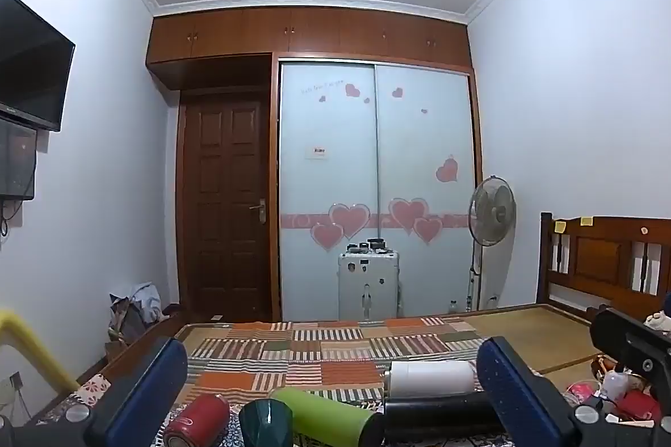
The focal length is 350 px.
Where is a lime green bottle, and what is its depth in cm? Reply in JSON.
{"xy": [329, 420], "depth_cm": 40.9}
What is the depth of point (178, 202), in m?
2.85
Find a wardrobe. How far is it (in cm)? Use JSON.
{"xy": [371, 158], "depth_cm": 242.3}
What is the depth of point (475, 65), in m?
2.38
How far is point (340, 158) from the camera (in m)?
2.41
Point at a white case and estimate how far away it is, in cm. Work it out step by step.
Location: (368, 283)
Endpoints: (338, 285), (398, 285)
Size in pixels = 398 - 338 = 60 px
Real size: about 36.0 cm
Distance = focal length * real size / size in pixels = 350 * 36.0 / 60 = 210.0 cm
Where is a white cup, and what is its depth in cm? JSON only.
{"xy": [431, 378], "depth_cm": 47.9}
